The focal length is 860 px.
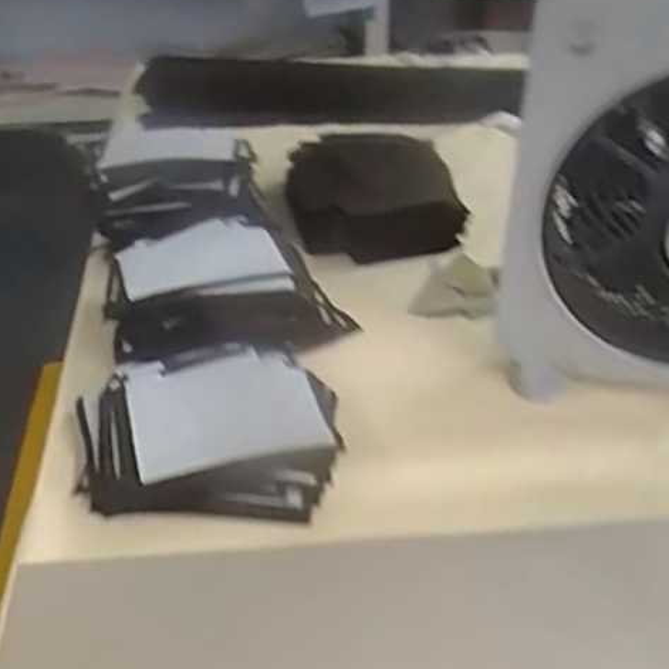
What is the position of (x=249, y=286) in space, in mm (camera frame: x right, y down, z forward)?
(-83, -47, 832)

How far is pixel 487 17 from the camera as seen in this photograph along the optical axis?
2.76 m

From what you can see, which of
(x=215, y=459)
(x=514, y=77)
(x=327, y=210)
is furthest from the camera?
(x=514, y=77)

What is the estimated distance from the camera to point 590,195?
0.72 meters

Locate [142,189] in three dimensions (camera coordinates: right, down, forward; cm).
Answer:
(-22.1, -16.7, 98.4)

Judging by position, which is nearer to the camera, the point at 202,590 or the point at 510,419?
the point at 202,590

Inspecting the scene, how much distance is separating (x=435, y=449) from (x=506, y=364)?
0.12 meters

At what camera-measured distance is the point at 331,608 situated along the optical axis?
0.63 metres

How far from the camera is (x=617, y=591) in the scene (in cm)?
61.8

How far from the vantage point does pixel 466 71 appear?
1474 millimetres

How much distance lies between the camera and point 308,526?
67.3 centimetres

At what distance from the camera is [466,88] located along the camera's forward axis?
1.45m

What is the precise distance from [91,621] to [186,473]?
0.13 meters

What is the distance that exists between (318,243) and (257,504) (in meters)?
0.42

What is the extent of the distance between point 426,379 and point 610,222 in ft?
0.74

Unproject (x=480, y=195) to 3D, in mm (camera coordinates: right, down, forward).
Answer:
(234, -223, 1368)

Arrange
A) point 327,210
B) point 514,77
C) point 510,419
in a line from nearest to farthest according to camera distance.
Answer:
point 510,419, point 327,210, point 514,77

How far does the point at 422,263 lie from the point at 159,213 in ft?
1.00

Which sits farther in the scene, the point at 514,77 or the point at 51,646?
the point at 514,77

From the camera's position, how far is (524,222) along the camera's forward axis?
80.8 cm

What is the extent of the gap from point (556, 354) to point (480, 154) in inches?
23.28

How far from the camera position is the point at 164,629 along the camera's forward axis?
0.62 m

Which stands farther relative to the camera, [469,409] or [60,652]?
[469,409]
